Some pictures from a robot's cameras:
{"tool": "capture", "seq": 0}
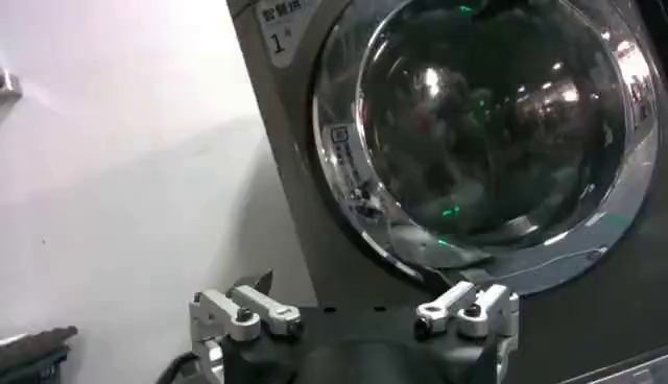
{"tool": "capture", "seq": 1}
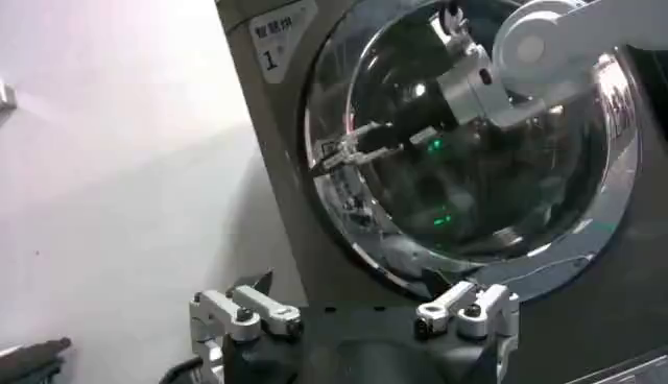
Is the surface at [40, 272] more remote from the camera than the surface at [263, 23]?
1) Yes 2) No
1) Yes
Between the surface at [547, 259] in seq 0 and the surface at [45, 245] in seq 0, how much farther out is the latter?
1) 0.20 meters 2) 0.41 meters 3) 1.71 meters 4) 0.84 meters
4) 0.84 meters
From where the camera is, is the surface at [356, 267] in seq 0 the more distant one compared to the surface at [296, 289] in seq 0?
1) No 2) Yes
1) No
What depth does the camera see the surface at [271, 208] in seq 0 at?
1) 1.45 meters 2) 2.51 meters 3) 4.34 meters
1) 1.45 meters
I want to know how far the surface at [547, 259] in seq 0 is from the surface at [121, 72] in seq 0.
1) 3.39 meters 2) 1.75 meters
2) 1.75 meters
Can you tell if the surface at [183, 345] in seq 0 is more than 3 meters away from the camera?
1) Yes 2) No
2) No
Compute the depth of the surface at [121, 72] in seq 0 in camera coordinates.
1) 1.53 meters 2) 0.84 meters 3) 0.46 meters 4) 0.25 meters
1) 1.53 meters
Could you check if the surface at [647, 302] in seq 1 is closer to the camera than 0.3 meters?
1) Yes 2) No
2) No
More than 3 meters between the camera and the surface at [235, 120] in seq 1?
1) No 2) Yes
1) No
